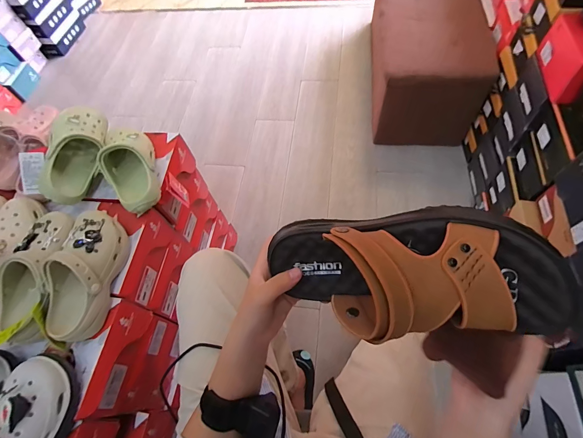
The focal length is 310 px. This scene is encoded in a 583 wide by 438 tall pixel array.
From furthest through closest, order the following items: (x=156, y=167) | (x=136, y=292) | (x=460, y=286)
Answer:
(x=156, y=167) > (x=136, y=292) > (x=460, y=286)

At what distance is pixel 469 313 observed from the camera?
239 mm

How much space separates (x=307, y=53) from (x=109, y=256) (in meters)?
1.68

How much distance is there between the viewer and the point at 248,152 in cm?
155.7

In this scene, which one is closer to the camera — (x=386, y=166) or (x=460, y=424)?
(x=460, y=424)

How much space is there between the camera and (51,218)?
24.36 inches

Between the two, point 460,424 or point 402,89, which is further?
point 402,89

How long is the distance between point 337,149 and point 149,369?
1155mm

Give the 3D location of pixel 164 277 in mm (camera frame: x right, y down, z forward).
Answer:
(-316, 145, 775)

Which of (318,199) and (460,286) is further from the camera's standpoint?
(318,199)

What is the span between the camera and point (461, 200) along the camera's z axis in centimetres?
127.8

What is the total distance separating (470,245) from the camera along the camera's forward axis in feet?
0.79

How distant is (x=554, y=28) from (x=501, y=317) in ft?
3.31

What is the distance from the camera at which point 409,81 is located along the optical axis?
116.7 centimetres

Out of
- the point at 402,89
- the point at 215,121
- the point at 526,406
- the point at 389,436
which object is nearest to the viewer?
the point at 389,436

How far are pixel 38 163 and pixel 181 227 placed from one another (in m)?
0.34

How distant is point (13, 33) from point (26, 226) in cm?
193.5

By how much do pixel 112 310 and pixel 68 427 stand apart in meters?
0.19

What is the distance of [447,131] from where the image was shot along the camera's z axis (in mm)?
1374

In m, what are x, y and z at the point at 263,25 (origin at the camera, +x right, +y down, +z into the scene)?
(-0.183, -1.240, 1.996)

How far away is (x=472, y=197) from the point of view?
4.184 feet

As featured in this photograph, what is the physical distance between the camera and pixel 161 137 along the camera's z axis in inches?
31.28

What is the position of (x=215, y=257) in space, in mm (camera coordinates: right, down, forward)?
(-151, 77, 620)
